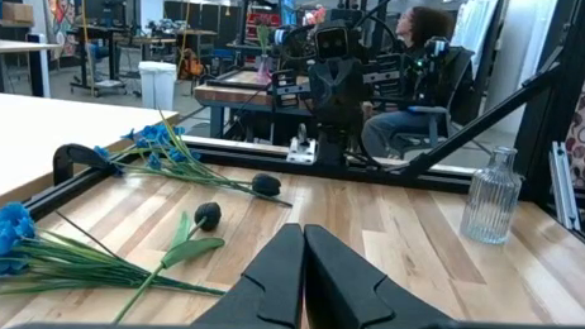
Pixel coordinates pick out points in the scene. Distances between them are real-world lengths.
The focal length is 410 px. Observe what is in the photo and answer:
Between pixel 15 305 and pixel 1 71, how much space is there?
3.495 m

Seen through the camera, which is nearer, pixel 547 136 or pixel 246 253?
pixel 246 253

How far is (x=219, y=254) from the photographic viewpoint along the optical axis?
46.5cm

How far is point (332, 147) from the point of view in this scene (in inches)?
29.96

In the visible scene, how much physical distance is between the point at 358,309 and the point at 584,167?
3.653 metres

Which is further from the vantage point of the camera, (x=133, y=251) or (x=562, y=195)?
(x=562, y=195)

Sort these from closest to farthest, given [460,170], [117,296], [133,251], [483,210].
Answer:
[117,296] < [133,251] < [483,210] < [460,170]

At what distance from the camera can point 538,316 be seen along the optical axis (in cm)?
41.6

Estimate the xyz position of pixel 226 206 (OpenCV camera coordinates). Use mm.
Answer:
(-97, 62, 591)

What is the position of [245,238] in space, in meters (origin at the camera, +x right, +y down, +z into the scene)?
(-0.060, 0.093, 0.509)

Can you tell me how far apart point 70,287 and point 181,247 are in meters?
0.115

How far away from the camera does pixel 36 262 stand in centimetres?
38.1

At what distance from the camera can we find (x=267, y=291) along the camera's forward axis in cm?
6.8

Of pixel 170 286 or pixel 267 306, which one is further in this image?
pixel 170 286

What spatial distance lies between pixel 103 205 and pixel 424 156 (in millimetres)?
534

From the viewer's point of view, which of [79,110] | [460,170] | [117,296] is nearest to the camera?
[117,296]

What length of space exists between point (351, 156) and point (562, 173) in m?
0.342

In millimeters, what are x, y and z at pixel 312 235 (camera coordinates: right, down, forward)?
(4, 17, 96)

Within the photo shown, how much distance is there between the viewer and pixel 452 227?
0.603m

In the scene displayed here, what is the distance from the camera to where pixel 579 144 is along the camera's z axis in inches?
123.52

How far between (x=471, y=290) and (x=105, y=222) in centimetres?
44.2

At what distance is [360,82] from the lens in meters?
0.583

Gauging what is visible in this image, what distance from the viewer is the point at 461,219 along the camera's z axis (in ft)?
2.091
